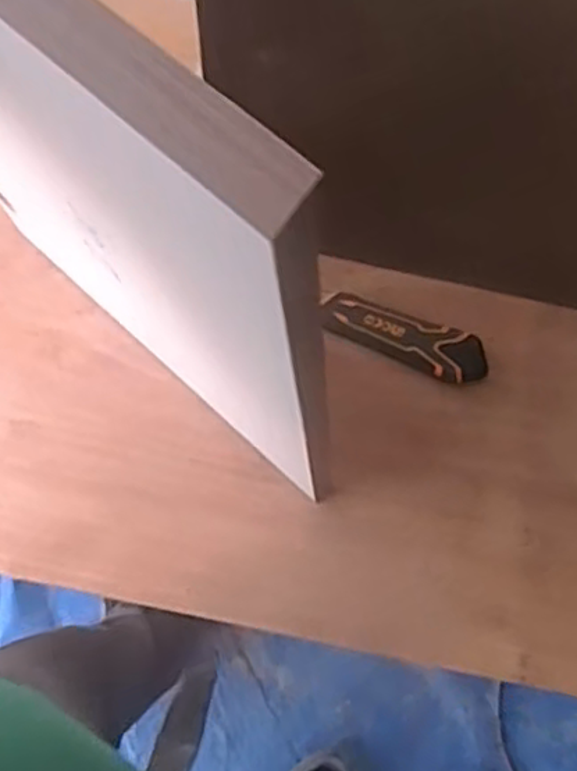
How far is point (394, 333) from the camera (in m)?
0.713
